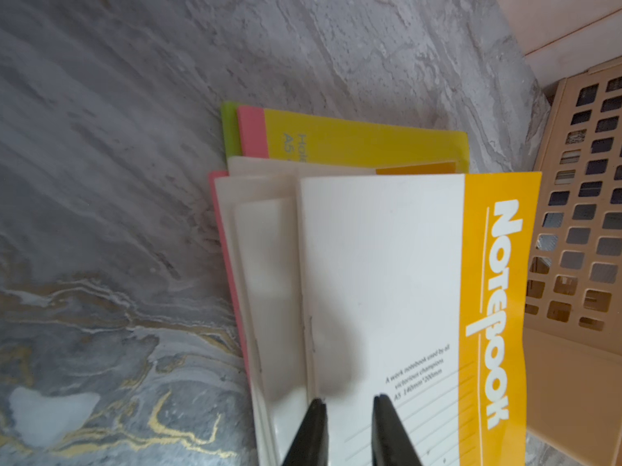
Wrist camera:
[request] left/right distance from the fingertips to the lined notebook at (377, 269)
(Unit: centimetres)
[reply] 1.0 centimetres to the right
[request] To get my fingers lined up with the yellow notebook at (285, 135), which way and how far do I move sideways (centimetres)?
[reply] 2.7 centimetres to the left
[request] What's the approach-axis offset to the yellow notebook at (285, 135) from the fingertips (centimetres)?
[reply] 6.1 centimetres
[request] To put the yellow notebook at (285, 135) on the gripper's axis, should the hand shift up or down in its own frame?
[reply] Up
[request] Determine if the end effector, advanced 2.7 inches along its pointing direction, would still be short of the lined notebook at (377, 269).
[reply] No
